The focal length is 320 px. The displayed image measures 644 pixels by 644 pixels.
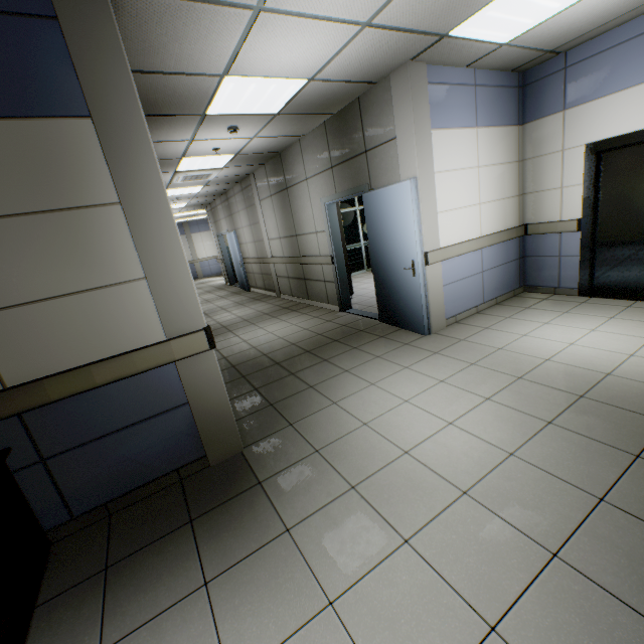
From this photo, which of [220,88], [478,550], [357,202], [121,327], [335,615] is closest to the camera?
[335,615]

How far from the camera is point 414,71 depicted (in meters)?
3.69

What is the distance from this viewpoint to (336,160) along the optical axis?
5.25 metres

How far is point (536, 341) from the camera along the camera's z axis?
12.3 ft

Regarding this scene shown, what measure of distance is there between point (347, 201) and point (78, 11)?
859cm

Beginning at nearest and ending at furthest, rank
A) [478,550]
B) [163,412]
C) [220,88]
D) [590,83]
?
1. [478,550]
2. [163,412]
3. [220,88]
4. [590,83]

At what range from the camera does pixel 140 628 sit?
1.60 metres

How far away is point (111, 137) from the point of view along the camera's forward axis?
2.01m

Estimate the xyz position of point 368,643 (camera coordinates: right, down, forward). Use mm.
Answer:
(201, 1381, 1383)

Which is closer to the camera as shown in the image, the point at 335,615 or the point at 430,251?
the point at 335,615

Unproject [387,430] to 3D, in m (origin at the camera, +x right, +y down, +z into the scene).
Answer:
(0.56, 0.91, 2.71)

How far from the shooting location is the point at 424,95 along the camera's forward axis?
3.82 m

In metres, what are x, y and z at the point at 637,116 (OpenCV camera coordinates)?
(3.77, -2.46, 3.85)

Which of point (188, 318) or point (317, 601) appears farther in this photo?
point (188, 318)

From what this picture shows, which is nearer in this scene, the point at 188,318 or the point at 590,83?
the point at 188,318

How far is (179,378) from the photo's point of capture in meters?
2.47

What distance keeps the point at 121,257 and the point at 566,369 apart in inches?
154

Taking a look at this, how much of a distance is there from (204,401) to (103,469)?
31.6 inches

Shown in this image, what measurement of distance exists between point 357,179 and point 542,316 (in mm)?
3306

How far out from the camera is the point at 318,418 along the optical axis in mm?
3070

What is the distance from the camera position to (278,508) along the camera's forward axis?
215 centimetres

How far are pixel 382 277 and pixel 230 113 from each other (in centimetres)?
301

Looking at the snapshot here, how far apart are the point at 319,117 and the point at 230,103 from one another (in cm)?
161
